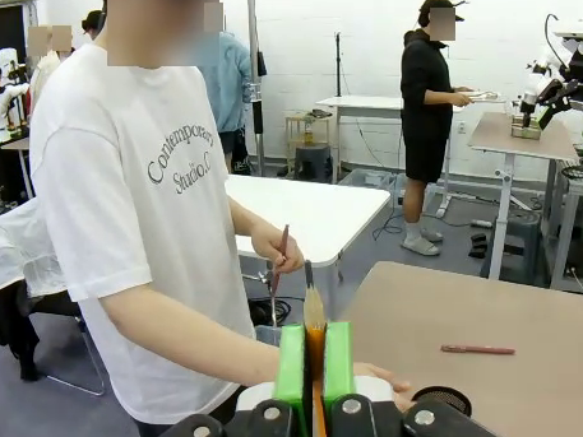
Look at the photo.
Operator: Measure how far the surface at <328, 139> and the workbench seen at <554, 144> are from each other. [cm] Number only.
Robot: 235.2
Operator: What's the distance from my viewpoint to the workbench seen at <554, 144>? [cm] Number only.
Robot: 229.3
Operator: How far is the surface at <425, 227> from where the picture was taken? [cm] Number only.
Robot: 340.9
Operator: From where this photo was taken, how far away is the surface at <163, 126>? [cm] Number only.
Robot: 62.5
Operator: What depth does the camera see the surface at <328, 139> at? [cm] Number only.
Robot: 433.2
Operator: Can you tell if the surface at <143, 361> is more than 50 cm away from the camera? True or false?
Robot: True.
